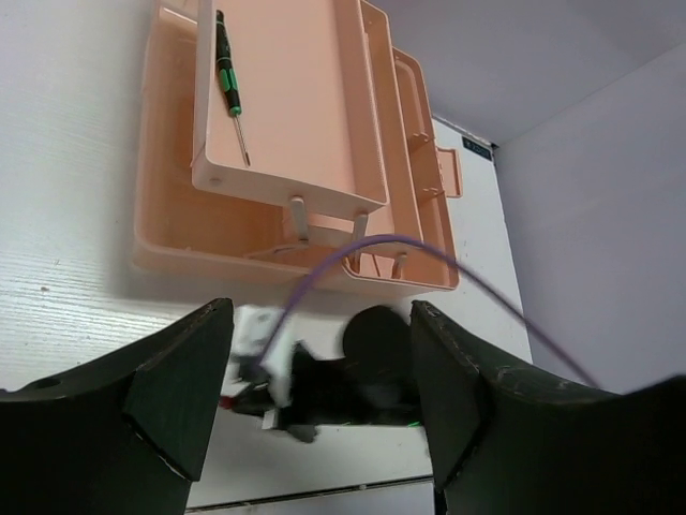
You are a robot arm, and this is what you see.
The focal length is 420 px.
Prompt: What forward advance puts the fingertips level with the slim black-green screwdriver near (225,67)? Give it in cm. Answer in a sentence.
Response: In the gripper's forward direction, the gap from the tips to the slim black-green screwdriver near (225,67) measures 27.7 cm.

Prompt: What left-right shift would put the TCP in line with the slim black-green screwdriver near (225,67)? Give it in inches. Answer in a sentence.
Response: The left-right offset of the slim black-green screwdriver near (225,67) with respect to the end effector is 3.6 in left.

